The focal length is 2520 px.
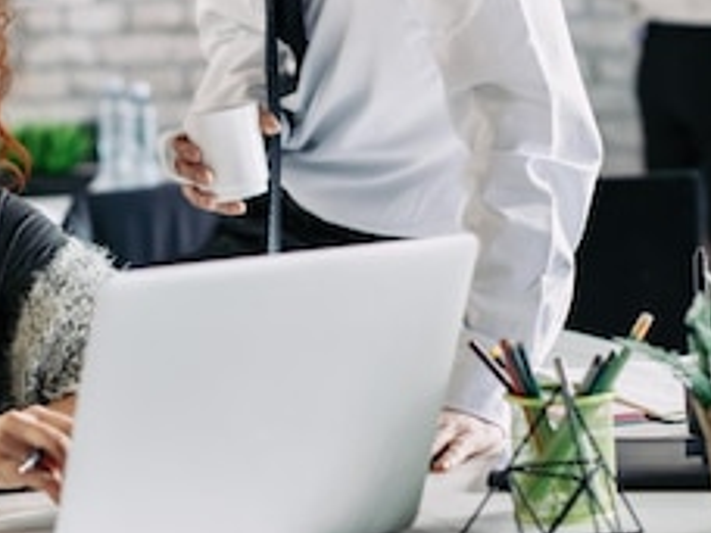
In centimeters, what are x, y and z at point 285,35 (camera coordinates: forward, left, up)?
(272, 8, 25)

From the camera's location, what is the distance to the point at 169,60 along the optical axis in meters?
6.51

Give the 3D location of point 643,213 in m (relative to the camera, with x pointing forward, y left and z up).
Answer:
(3.60, -0.41, 0.08)

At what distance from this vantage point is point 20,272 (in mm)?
2392

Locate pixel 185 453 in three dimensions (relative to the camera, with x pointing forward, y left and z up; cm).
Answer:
(173, 12, -13)

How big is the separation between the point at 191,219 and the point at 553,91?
1.77 metres

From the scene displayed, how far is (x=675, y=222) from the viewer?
11.9ft

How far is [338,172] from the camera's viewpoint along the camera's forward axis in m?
2.76

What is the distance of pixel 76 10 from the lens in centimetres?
650

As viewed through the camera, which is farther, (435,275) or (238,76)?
(238,76)

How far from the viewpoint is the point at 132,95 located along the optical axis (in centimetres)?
540

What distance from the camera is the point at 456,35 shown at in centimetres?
247

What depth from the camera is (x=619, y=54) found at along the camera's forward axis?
671cm

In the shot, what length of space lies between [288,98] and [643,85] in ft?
9.81

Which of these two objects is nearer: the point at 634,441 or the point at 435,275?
the point at 435,275

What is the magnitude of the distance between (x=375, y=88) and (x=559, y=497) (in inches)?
35.9

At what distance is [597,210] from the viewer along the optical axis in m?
3.57

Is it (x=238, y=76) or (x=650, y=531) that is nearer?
(x=650, y=531)

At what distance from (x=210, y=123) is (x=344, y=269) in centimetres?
80

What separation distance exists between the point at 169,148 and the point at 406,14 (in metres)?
0.29

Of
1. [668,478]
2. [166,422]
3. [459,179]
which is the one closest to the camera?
[166,422]

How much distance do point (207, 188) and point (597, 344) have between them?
0.50 meters

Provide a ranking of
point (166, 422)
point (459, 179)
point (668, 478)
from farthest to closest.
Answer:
point (459, 179) > point (668, 478) > point (166, 422)
